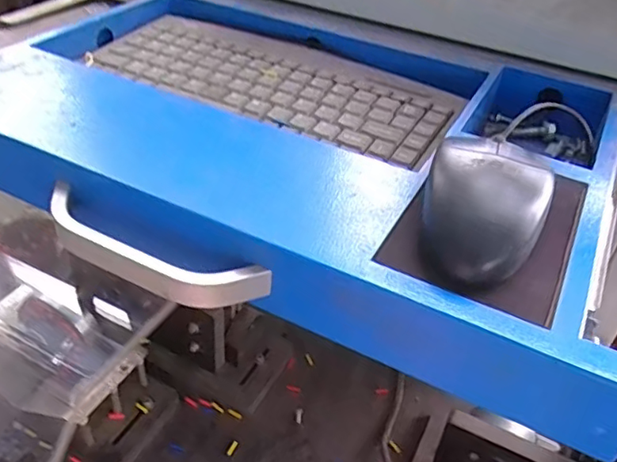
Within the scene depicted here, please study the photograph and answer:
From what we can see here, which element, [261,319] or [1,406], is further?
[261,319]

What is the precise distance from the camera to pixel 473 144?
29.3 centimetres

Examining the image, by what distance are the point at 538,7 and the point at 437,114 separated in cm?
12.4

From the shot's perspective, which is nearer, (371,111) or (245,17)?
(371,111)

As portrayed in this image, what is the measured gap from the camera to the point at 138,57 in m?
0.468

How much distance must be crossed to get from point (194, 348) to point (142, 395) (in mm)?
76

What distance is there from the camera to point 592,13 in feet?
1.411

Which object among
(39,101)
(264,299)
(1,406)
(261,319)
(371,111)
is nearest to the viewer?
(264,299)

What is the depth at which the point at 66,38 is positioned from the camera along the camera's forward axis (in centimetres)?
45.7

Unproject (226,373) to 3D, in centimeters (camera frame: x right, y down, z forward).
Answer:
(-9.1, 15.7, 63.2)

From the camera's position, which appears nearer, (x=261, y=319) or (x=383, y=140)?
(x=383, y=140)

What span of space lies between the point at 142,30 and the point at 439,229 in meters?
0.357

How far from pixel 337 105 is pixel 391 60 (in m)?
0.084

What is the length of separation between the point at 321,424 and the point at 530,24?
43.1 centimetres

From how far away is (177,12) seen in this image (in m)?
0.530

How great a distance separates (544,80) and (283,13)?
23.0cm

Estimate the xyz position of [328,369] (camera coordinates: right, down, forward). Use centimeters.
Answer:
(2.3, 16.1, 66.8)

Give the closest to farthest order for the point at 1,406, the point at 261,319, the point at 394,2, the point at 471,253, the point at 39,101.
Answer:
the point at 471,253
the point at 39,101
the point at 394,2
the point at 1,406
the point at 261,319

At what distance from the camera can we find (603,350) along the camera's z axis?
0.234m

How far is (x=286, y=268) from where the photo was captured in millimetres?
285

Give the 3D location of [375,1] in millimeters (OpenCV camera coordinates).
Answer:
(57, -198, 495)

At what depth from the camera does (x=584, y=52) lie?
44.1 centimetres

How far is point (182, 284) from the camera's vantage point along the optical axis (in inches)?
11.06
